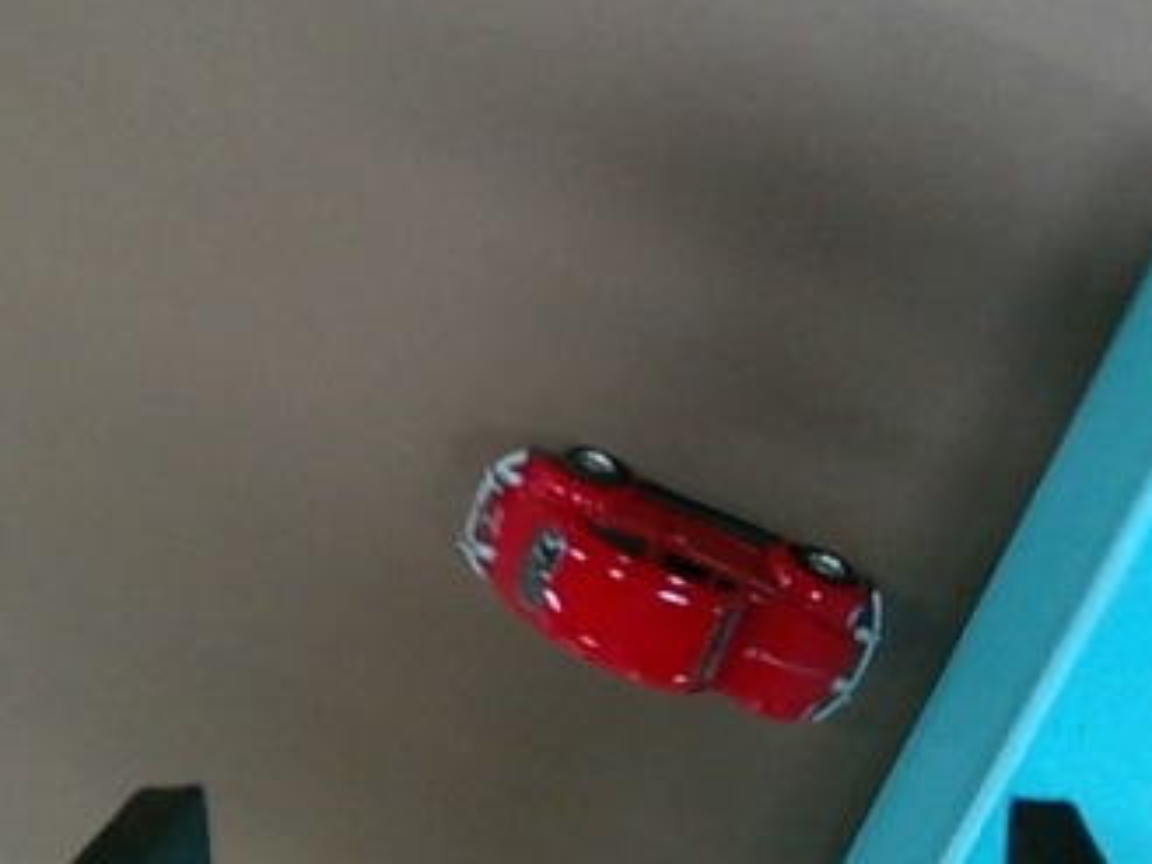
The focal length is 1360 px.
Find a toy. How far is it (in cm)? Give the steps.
Position in the image: (681, 596)
Edge pixels: (473, 501), (864, 674)
Span in pixels = sqrt((864 - 473)^2 + (674 - 501)^2) = 428 px
True span ≈ 11.7 cm
Depth = focal length * true span / span in pixels = 1360 * 11.7 / 428 = 37.2 cm
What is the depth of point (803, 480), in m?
0.376
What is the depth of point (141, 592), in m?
0.407
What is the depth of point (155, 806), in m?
0.141
